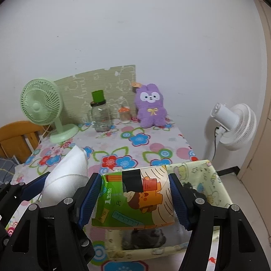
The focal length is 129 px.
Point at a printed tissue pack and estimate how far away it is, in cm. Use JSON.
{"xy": [137, 198], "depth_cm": 9.8}
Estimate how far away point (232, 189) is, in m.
0.941
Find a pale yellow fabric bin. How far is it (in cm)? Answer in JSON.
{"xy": [208, 177], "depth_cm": 22.0}
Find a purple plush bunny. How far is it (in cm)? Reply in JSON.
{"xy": [150, 105], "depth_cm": 55.1}
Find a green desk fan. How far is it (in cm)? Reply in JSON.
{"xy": [41, 108], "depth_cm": 40.9}
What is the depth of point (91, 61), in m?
0.525
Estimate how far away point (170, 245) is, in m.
0.178
